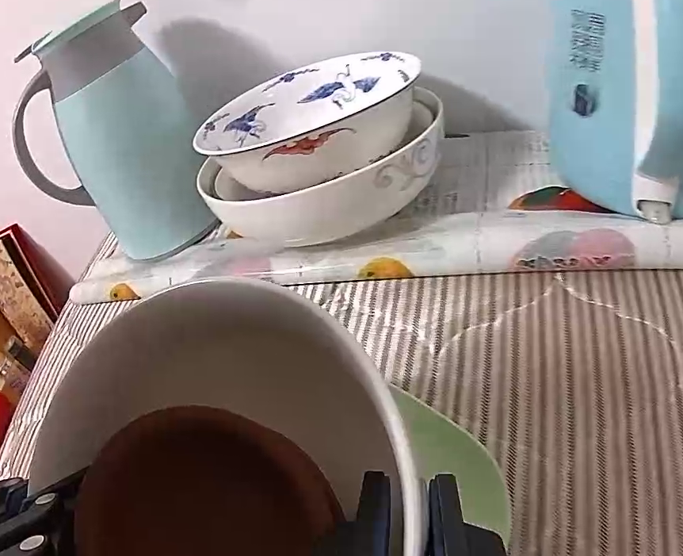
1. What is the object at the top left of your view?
It is a pale teal jug with a grey handle and a lid.
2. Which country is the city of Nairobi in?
Nairobi is in Kenya.
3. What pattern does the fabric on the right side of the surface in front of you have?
It has narrow brown and cream stripes.
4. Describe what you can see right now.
I see my gripper at a large white container with something round and brown inside, on a striped cloth beside a green item, with two stacked white bowls, a pale teal jug and a light blue container behind it.
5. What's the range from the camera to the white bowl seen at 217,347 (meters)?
0.145
